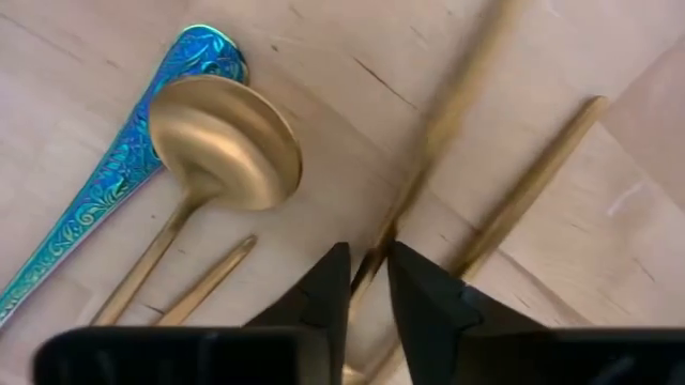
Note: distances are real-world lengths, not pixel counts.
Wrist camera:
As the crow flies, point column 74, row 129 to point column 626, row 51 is 15.2 centimetres.
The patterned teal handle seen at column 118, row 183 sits 9.5 centimetres from the camera.
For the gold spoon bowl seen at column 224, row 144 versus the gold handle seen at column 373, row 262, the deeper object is the gold handle.
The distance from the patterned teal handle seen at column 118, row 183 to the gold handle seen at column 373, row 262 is 7.7 centimetres.
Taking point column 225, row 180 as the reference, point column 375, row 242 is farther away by 2.1 centimetres.
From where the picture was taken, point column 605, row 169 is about 10.5 centimetres away.
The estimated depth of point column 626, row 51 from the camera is 9.4 centimetres.
